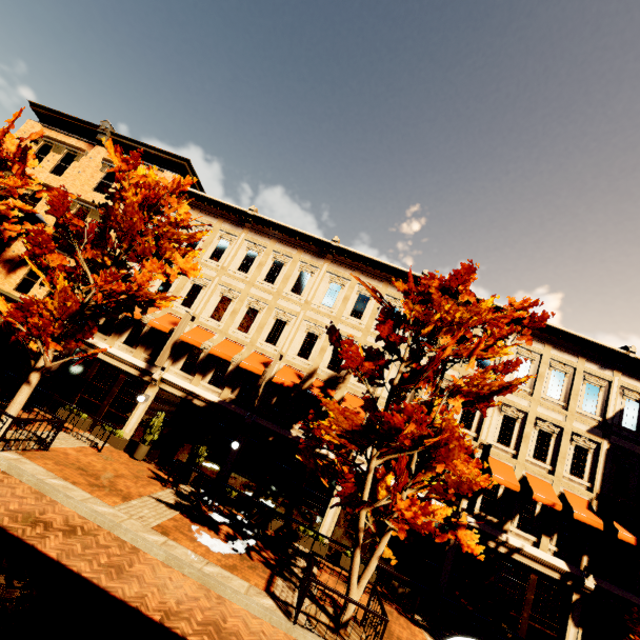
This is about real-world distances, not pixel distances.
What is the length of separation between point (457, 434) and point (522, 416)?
29.0 feet

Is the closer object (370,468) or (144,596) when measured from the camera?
(144,596)

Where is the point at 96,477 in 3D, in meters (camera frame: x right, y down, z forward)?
(-7.30, 5.14, 10.82)

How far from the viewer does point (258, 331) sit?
55.8 ft

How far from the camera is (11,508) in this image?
741cm

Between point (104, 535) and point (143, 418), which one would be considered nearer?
point (104, 535)

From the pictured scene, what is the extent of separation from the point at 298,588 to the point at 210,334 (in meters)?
11.3

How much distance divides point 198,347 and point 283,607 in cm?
1162

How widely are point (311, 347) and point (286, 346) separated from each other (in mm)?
1215

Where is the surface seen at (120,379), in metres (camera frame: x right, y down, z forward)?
(-9.79, 2.92, 16.35)

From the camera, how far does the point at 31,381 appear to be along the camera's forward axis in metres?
10.6

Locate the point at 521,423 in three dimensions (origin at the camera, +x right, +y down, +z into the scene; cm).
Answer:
(929, 479, 1560)

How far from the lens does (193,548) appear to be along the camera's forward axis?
30.1ft

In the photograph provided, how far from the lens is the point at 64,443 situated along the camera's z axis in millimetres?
12347

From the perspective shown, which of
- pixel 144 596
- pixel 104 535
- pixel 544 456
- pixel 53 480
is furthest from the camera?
pixel 544 456

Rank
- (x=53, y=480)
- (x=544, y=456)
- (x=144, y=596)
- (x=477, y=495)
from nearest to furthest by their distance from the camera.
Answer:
(x=144, y=596) → (x=53, y=480) → (x=477, y=495) → (x=544, y=456)

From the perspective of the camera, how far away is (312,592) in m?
9.89

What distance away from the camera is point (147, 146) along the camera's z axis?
2008cm

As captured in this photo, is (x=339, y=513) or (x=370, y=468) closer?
(x=370, y=468)

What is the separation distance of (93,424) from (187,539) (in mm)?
9264

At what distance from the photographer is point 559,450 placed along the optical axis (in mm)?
15062

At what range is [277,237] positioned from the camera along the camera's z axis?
1881cm

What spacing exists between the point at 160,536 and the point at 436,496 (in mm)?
7797
